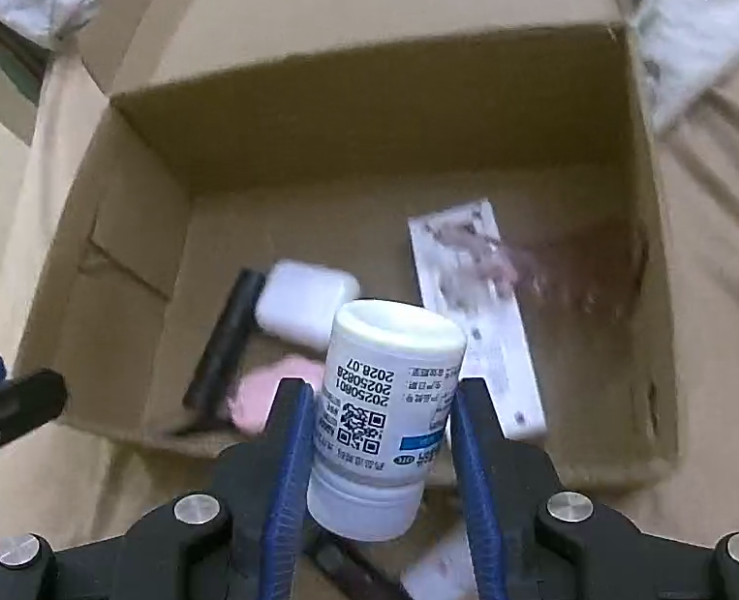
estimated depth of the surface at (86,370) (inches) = 11.8
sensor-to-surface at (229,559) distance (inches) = 2.9
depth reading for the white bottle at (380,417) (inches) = 4.5
